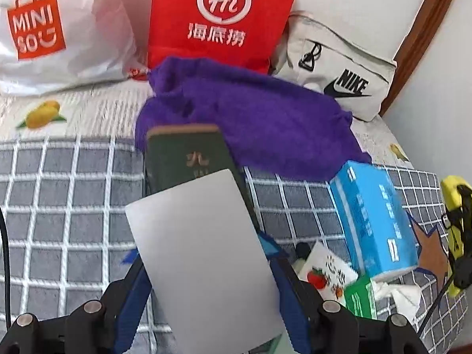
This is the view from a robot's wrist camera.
(1) open gripper how much for the grey flat pack? Round it.
Solution: 5 cm.
(2) what depth is the grey flat pack at
Round it.
Solution: 9 cm.
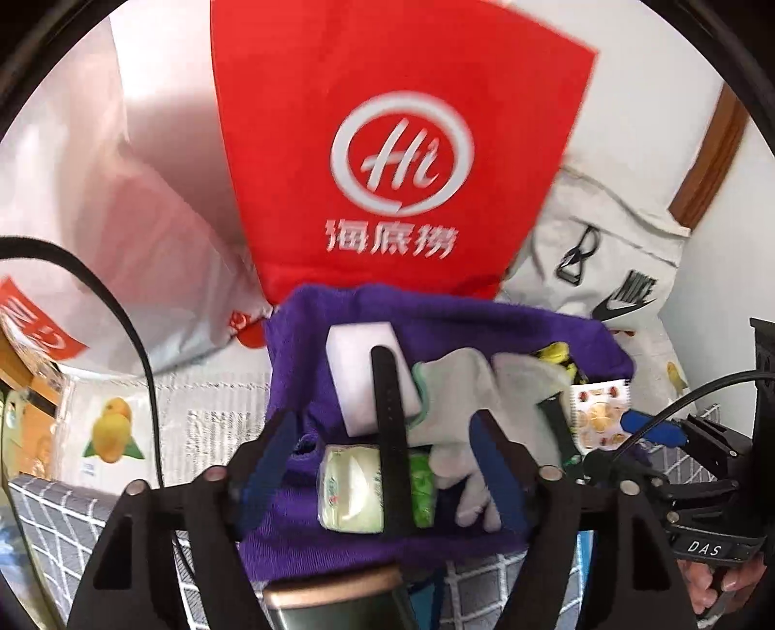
(3) what depth is the black watch strap at
Round it.
Solution: 18 cm.
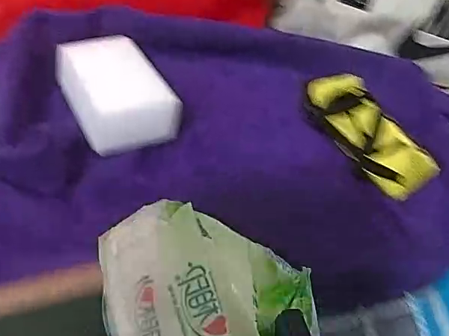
(4) what depth is the white sponge block at
Round it.
Solution: 25 cm.
